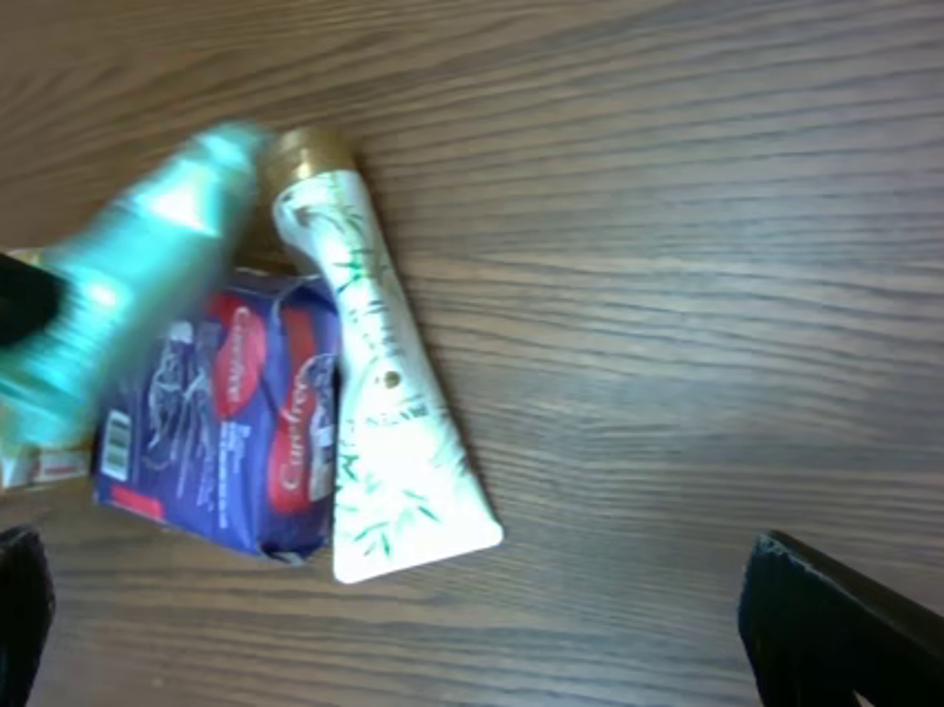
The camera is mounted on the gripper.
If the camera were level and pointing due north, would the barcode be toward the west or east?
[A] west
[B] east

[A] west

Is the x-value of the white tube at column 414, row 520 larger than that of the barcode in the image?
[A] no
[B] yes

[B] yes

